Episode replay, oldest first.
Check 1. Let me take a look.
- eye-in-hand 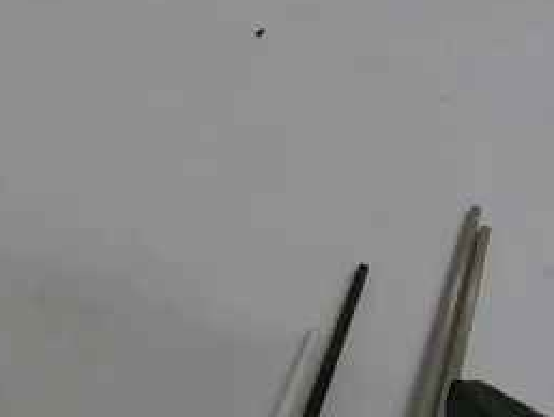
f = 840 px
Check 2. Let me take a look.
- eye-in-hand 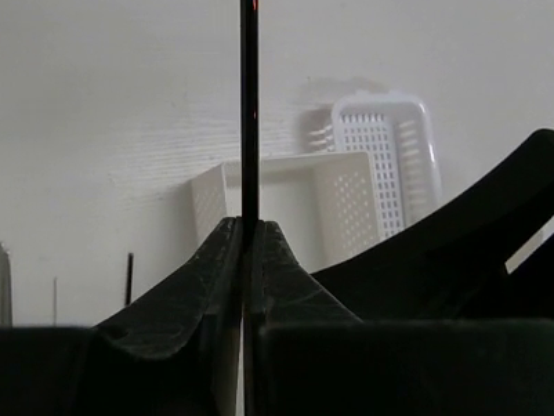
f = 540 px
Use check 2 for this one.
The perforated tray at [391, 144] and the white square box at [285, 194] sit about five inches from each other.
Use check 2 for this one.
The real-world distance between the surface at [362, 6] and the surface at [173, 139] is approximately ten inches.
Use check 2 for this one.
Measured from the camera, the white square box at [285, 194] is nineteen inches away.
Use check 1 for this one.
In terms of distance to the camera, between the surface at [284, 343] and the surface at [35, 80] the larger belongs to the surface at [35, 80].
